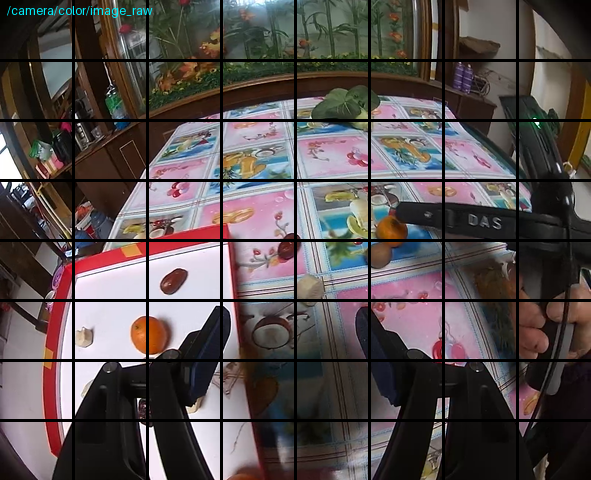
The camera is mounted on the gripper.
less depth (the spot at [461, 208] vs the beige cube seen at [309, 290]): spot at [461, 208]
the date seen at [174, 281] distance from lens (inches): 7.8
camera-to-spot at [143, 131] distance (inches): 40.2
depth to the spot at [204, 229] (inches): 8.6
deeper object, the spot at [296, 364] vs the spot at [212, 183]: spot at [212, 183]
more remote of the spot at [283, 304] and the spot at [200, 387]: spot at [283, 304]
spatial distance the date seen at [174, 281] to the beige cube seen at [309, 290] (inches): 5.1
